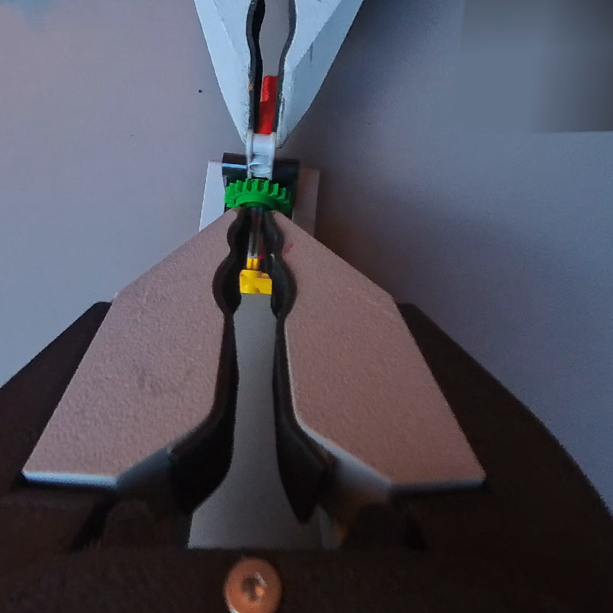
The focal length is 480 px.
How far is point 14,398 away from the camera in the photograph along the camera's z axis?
0.239 feet

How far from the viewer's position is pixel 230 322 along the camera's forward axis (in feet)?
0.308

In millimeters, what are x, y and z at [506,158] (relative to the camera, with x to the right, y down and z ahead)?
(79, -61, 195)

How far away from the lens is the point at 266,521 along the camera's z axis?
0.489ft

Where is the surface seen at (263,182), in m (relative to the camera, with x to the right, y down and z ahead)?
(-0.014, -0.039, 0.142)

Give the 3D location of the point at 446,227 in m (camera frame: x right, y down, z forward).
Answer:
(0.052, -0.031, 0.184)

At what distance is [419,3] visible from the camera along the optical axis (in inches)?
8.48

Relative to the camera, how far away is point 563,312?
17.9cm

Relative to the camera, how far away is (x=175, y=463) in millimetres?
68

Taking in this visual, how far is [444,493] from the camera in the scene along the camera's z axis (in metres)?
0.069

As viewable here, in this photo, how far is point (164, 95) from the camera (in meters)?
0.187

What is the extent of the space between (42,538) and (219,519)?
96 millimetres

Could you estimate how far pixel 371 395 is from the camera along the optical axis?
0.080 metres
